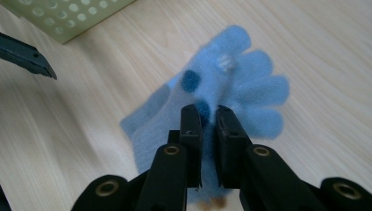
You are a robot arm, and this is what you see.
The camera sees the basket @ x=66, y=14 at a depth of 21 centimetres.
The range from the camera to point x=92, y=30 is 25 centimetres.
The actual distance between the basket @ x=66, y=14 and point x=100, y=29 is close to 4 centimetres.
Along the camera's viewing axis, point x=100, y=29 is 25 centimetres out.
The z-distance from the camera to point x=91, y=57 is 24 centimetres.
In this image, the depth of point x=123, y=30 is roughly 25 centimetres.
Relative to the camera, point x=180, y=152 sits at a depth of 7 centimetres.
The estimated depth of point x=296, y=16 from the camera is 24 centimetres.
